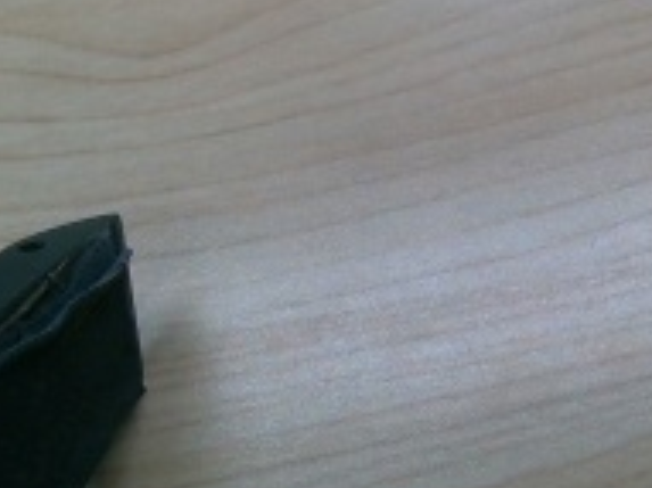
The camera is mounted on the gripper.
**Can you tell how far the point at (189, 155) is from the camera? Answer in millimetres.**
116mm

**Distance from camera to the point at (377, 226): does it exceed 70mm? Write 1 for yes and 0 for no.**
1

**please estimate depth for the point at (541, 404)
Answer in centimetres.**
9.6cm

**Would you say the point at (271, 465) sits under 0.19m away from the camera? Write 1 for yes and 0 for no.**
1

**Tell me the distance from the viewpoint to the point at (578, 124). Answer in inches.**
4.3in

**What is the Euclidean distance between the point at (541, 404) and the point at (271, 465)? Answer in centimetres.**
3.6cm

